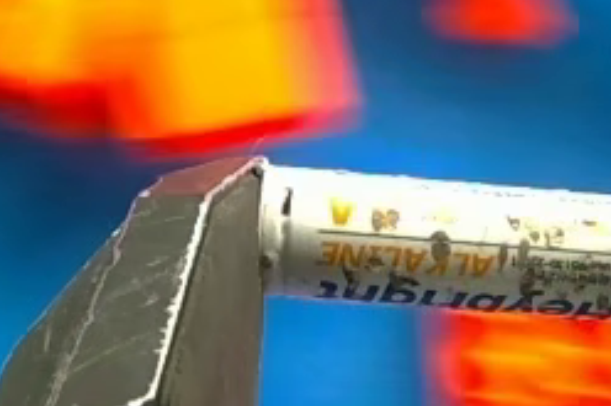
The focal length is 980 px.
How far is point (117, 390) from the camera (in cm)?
6.3
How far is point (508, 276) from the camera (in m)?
0.106
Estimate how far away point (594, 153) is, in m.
0.207
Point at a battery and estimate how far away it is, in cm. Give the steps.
Pixel: (479, 247)
Endpoints: (473, 310), (484, 185)
Size in pixels = √((484 - 473)² + (310 - 185)²) = 125 px
Real size ≈ 1.4 cm
Depth = focal length × real size / size in pixels = 980 × 1.4 / 125 = 11.0 cm
